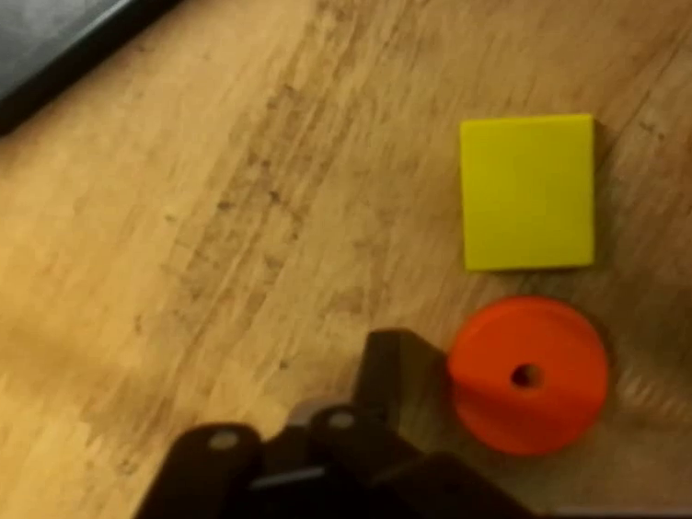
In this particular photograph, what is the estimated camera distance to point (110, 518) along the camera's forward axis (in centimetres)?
17.5

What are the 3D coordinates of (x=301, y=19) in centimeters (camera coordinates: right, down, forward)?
(-0.9, -5.1, 14.7)

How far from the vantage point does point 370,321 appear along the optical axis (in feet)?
0.52

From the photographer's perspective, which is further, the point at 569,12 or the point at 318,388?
the point at 318,388

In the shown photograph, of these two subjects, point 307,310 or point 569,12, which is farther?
point 307,310

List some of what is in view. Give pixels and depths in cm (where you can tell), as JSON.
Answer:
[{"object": "flat round orange ring", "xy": [558, 400]}, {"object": "square yellow block", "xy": [528, 193], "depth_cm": 13.7}]

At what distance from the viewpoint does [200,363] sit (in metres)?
0.17

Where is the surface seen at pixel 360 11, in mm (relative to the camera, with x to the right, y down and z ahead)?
(3, -52, 145)

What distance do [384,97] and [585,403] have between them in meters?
0.08

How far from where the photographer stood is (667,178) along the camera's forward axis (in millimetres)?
142

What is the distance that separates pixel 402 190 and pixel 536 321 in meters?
0.04

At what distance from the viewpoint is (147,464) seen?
17.1 centimetres

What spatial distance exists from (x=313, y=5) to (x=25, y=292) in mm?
92

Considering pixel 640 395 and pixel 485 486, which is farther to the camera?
pixel 640 395

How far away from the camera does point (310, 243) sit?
0.16 metres

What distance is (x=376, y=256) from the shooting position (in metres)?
0.15

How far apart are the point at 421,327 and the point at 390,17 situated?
6.9 centimetres

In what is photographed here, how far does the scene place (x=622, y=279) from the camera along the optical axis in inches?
5.82
